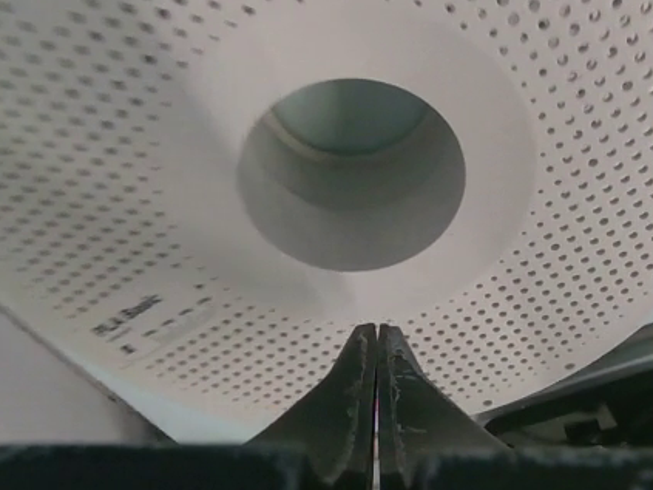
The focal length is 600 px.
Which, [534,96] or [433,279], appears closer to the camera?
[534,96]

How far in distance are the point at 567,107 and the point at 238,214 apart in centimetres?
8.1

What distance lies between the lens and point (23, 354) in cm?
33.6

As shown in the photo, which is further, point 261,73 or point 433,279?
point 433,279

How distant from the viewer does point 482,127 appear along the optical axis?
133 millimetres

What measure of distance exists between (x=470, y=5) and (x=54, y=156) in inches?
3.75

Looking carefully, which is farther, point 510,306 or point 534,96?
point 510,306

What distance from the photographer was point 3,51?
12.4 centimetres

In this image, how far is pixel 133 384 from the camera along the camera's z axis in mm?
190

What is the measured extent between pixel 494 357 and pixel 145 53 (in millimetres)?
128

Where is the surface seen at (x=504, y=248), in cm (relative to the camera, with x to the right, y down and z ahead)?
(4.7, 0.0, 15.4)

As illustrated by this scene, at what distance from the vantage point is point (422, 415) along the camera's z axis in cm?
8.6

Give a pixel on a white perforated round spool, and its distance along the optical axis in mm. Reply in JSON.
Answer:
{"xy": [612, 102], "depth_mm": 126}

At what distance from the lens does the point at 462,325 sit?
0.567ft

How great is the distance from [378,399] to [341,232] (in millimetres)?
81

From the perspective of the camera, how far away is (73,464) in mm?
34

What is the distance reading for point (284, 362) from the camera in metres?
0.18

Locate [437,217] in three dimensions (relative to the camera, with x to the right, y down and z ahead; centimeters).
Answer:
(3.0, -0.8, 15.8)
